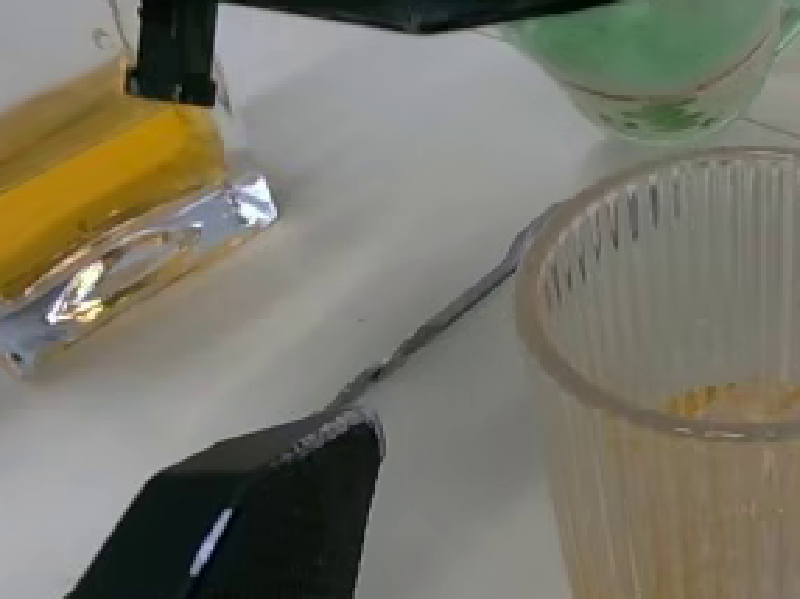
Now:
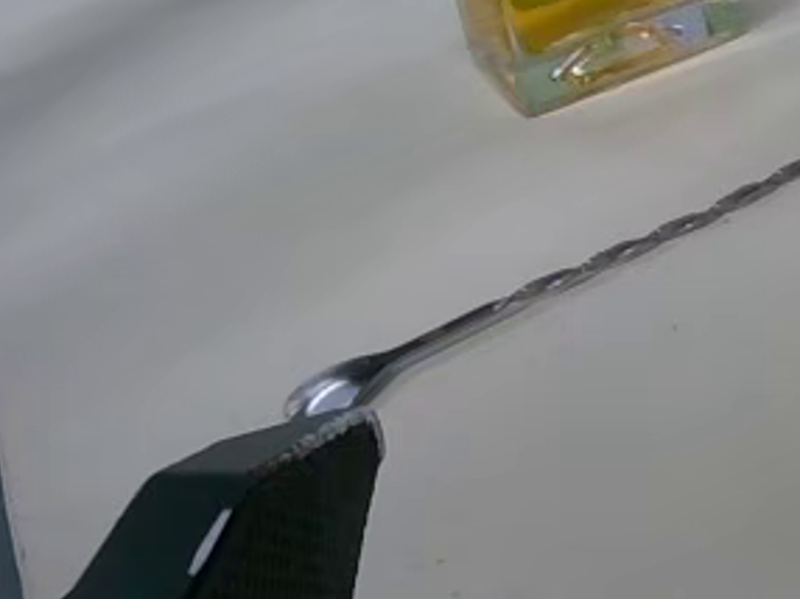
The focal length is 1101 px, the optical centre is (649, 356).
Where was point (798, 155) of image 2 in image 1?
[366, 365]
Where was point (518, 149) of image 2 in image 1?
[24, 415]
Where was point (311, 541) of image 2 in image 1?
on the gripper
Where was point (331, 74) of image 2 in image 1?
out of view
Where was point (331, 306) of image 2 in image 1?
out of view
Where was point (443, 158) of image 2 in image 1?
out of view
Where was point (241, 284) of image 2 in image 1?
out of view
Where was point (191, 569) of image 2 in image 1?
on the gripper
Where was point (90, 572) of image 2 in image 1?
on the gripper
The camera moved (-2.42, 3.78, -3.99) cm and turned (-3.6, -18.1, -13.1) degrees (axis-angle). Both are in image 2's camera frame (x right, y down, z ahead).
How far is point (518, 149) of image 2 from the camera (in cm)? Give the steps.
Match in image 1: (24, 415)
Lens distortion: too large to triangulate
Estimated depth: about 35.5 cm
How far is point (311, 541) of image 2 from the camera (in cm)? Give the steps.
Match in image 1: it moves with the camera, so can't triangulate
Estimated depth: about 8.4 cm
